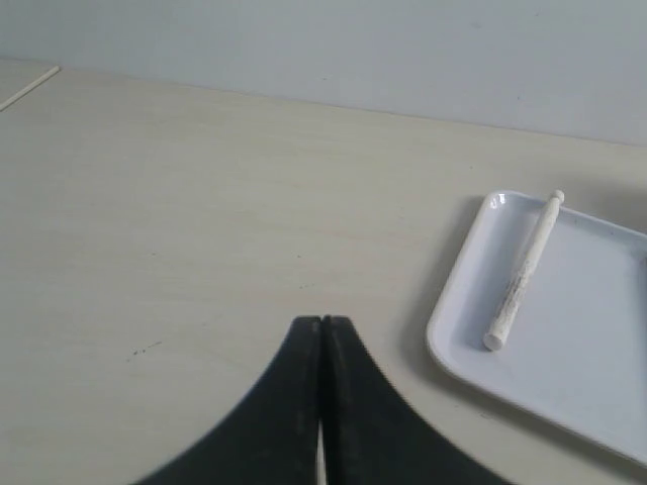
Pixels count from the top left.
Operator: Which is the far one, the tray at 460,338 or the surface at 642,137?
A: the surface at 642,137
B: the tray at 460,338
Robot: A
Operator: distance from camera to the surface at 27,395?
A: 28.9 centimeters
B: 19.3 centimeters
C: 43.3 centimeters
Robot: A
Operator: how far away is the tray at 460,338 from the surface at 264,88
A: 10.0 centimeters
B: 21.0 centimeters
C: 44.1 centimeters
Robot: C
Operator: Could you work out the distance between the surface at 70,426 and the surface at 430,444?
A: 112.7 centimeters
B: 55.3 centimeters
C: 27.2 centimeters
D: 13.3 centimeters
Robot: C
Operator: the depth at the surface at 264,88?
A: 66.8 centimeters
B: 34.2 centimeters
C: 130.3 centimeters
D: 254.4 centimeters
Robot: A
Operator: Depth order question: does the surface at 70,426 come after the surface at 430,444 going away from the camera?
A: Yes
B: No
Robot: A
